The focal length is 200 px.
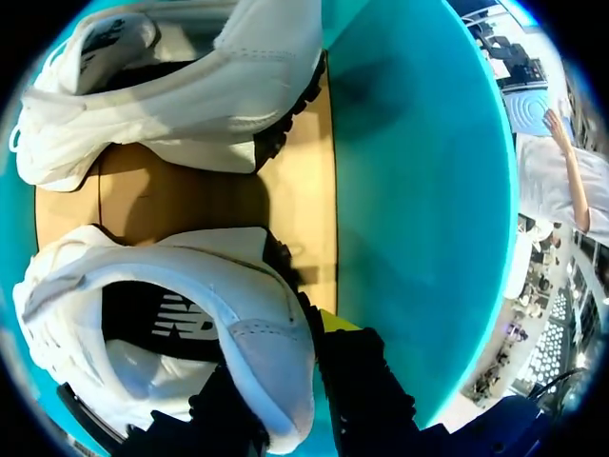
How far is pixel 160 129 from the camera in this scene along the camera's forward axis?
6.1cm

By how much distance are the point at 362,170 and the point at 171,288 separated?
0.13 m

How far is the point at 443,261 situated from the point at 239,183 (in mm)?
136

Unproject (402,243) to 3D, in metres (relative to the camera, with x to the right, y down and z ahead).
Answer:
(0.053, 0.005, 0.098)

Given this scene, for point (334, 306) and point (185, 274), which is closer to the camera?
point (185, 274)

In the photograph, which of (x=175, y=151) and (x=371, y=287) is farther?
(x=371, y=287)

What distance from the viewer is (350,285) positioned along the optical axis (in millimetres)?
153

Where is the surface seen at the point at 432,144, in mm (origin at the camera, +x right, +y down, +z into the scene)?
(58, -40, 70)

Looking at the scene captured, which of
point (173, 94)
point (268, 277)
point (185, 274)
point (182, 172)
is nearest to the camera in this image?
point (173, 94)

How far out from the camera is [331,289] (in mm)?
173

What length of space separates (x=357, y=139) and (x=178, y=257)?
129 millimetres

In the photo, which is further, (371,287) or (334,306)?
(334,306)

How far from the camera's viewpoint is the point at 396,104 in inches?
3.33

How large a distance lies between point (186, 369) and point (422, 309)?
13.5cm

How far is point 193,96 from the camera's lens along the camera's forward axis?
0.05 meters

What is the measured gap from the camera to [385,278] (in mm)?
113

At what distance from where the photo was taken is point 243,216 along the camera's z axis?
143mm

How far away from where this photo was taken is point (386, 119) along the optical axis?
0.311 feet

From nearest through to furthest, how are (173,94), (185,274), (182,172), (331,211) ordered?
(173,94)
(185,274)
(182,172)
(331,211)

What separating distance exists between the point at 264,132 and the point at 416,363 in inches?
6.18

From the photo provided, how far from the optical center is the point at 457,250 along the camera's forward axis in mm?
66

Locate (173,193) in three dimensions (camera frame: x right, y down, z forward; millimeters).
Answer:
(-95, -29, 124)

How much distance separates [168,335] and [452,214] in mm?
163
